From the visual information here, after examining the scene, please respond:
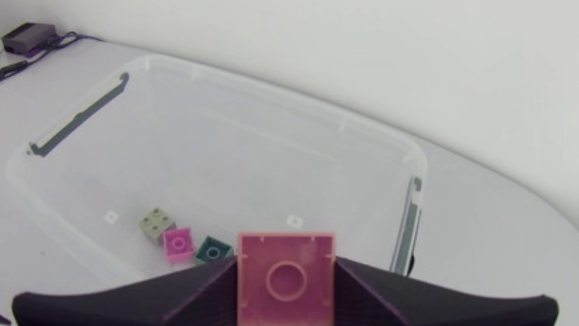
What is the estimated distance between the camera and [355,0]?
43.3cm

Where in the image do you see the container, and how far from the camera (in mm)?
(271, 91), 251 mm

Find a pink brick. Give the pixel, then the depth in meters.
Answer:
(285, 277), 0.092 meters

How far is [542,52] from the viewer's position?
0.342 m

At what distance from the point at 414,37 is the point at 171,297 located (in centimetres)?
49.0

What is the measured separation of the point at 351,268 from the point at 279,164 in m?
0.213

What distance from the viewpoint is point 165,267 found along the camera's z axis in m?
0.311

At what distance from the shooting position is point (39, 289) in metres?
0.258

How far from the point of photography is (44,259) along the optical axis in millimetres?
285

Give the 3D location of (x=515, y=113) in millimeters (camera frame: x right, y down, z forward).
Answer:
(380, -90, 426)

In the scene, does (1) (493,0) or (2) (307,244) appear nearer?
(2) (307,244)

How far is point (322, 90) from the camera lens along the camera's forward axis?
56.4 cm

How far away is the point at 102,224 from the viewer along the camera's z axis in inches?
13.06

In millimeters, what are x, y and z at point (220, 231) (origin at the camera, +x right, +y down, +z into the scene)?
(-80, 80, 352)

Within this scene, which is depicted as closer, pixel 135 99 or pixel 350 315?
pixel 350 315

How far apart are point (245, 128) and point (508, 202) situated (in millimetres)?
460

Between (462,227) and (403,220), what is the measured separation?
27.3cm

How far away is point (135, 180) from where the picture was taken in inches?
13.26

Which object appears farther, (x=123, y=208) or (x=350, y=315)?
(x=123, y=208)
